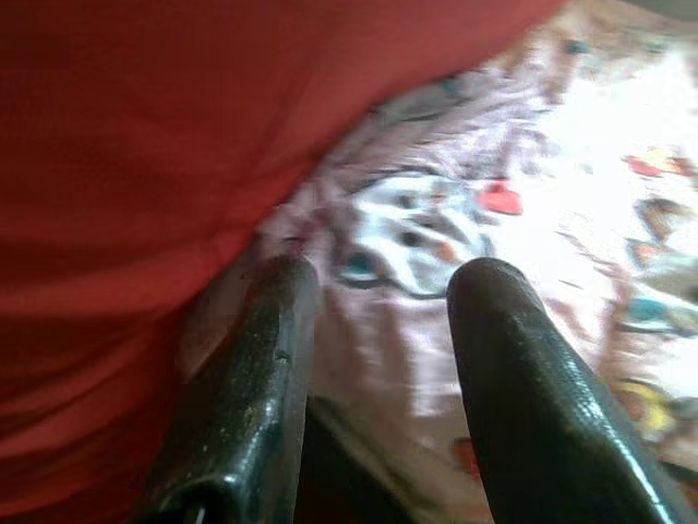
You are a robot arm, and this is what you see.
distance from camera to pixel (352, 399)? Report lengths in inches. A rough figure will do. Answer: 16 in from the camera.
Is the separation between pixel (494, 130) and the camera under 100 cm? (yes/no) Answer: Yes
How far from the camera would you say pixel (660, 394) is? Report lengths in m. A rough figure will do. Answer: It's about 0.32 m away.
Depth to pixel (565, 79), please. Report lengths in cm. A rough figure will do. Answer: 77 cm from the camera.
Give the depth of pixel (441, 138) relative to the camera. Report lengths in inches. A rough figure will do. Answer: 23 in or so.
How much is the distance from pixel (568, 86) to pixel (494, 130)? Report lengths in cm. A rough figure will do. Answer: I get 27 cm.
